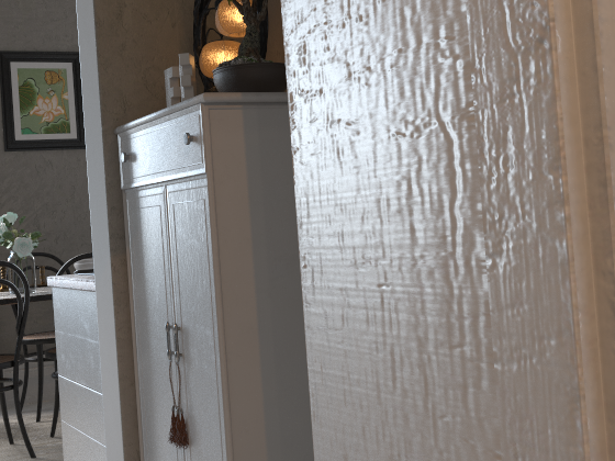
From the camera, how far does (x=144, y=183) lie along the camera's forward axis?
2518mm

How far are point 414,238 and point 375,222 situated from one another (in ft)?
0.19

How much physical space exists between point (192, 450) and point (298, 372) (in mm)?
350

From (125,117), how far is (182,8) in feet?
1.23

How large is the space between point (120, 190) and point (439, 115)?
2082 millimetres

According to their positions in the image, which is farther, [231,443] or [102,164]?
[102,164]

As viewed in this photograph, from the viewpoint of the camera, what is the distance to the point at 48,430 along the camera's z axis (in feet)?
16.5

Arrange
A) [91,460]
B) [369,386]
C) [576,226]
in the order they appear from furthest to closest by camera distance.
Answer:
[91,460]
[369,386]
[576,226]

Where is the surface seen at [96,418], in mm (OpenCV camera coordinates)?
(-680, 604, 3129)

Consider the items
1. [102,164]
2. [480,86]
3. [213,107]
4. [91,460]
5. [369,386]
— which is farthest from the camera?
[91,460]

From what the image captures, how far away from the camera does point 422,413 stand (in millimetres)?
781

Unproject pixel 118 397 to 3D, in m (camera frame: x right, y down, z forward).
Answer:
(-0.53, 0.47, 2.72)

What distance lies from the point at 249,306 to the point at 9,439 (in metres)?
3.02

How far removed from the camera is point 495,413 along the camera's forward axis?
2.30 feet

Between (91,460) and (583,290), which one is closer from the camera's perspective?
(583,290)

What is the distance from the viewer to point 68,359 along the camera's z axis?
3391mm

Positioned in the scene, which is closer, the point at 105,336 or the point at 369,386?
the point at 369,386

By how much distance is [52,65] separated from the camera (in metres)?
6.00

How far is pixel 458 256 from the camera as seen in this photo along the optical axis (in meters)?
0.72

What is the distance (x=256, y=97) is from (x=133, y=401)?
102 cm

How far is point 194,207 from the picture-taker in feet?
7.37

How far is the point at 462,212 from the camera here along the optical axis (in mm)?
716

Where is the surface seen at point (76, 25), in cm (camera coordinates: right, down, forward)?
(-147, -130, 608)
